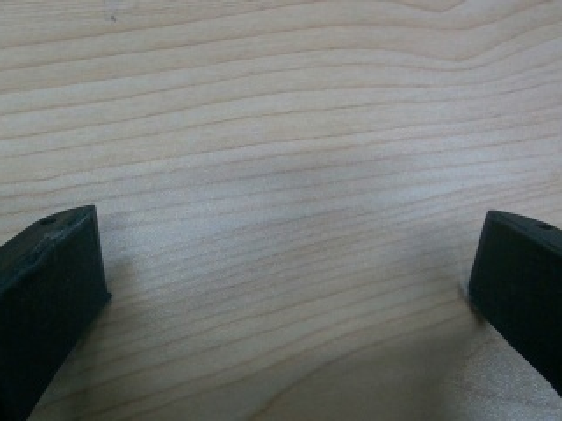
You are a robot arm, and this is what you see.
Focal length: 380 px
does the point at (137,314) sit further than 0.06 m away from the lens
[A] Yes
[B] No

A

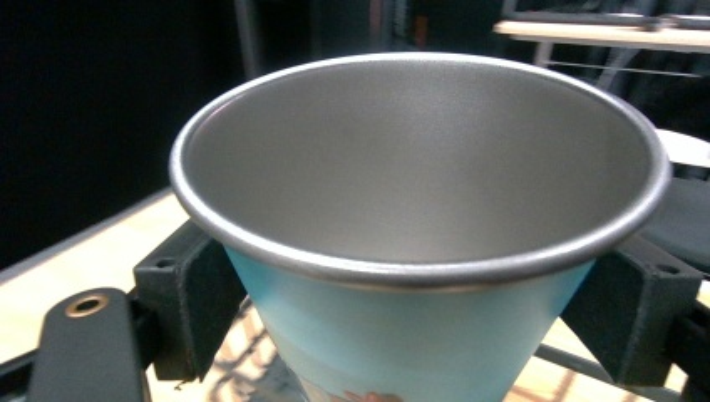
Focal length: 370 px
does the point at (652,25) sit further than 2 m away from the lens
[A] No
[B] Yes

A

